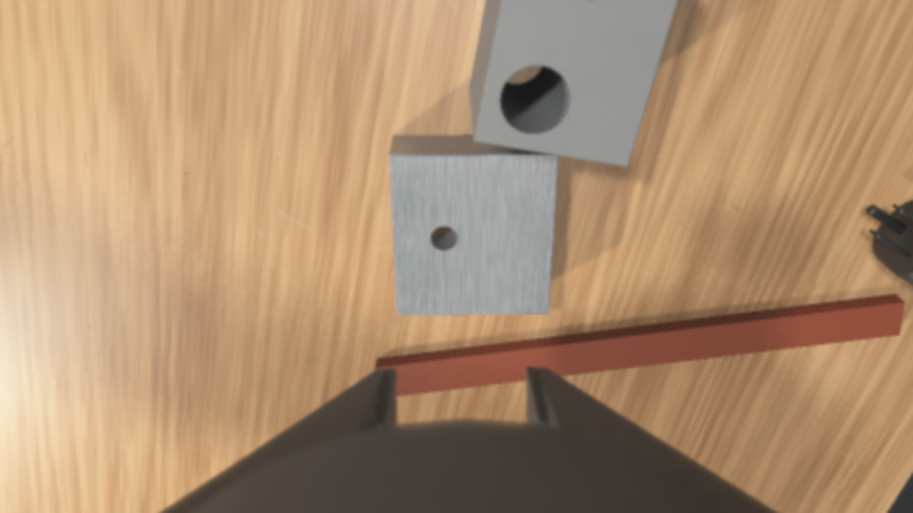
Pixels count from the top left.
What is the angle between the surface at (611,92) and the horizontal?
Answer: 0 deg.
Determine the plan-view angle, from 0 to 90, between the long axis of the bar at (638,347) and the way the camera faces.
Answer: 83 deg.
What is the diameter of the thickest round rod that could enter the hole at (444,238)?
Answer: 1.1 centimeters.
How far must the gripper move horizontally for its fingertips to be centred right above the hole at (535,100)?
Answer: 5.1 centimeters.
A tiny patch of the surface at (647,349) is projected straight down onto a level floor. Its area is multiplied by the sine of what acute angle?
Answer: 90 deg.
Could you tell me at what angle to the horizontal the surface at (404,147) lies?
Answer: 89 deg.
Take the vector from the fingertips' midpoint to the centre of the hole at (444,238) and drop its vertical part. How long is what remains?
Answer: 2.2 centimeters.
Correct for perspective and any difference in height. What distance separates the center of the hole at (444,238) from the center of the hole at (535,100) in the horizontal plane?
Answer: 7.2 centimeters.
